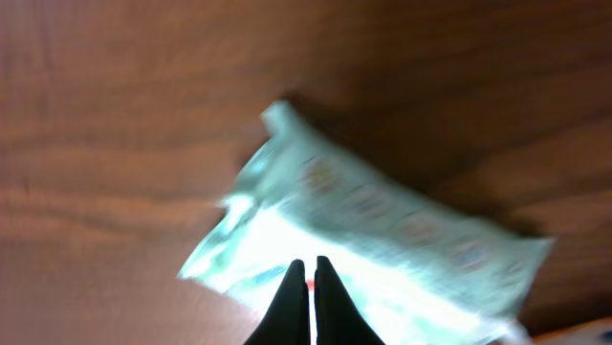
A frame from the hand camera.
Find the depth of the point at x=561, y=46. Depth: 0.108 meters.
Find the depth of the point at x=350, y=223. Depth: 0.123 meters.
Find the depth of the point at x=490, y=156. Depth: 0.119 meters.
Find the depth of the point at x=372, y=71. Depth: 0.120 meters.
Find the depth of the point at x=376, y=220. Depth: 0.123 meters.
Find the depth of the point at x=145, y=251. Depth: 0.154 meters.
